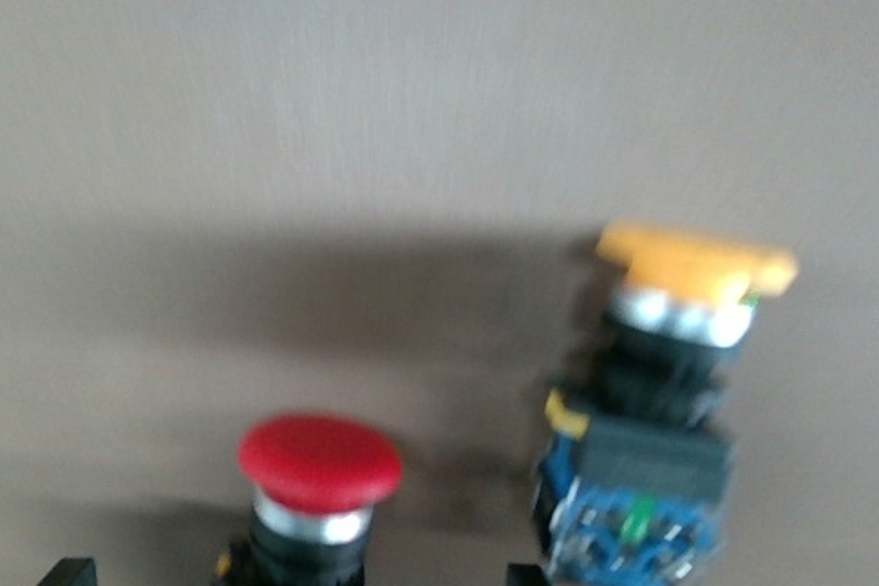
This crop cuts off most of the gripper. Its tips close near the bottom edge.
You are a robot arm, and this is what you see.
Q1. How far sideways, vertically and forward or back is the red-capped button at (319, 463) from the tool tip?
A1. 0.00 meters to the right, 0.03 meters up and 0.00 meters forward

